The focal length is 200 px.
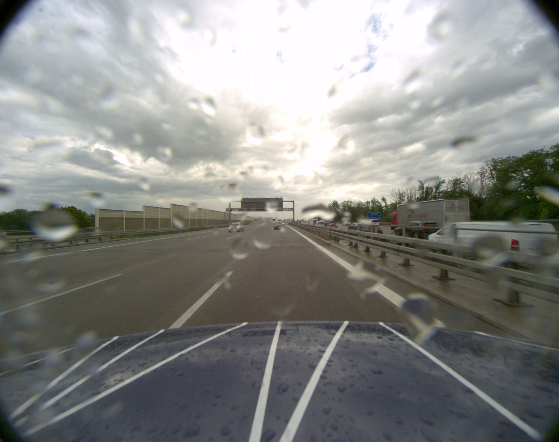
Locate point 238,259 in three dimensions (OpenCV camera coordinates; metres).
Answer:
(-1.86, 1.61, 8.60)

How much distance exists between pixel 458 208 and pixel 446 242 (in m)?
12.4

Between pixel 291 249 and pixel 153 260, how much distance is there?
22.1 feet

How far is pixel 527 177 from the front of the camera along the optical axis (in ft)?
131

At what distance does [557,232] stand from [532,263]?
1.49 meters

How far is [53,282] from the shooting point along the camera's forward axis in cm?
602

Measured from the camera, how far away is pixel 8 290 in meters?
5.33

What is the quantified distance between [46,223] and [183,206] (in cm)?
3483

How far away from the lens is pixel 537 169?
39.4m

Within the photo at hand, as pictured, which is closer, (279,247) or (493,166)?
(279,247)

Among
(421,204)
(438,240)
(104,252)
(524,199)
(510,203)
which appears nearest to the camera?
(438,240)

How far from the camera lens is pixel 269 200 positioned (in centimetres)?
7952

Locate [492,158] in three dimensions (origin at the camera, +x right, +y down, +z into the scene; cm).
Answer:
(6238, -1906, 5767)

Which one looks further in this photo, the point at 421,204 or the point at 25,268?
the point at 421,204

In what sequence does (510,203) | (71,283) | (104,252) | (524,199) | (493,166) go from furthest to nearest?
(493,166) > (510,203) > (524,199) > (104,252) > (71,283)

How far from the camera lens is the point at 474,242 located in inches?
371

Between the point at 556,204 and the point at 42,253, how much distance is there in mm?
55443

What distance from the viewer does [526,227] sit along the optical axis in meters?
7.88

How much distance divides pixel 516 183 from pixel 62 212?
104 m

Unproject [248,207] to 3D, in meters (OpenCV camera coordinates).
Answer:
(-13.09, -6.43, 79.76)

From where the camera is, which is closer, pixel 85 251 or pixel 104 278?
pixel 104 278

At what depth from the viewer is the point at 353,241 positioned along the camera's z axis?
932cm

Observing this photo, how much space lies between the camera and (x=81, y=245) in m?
16.7
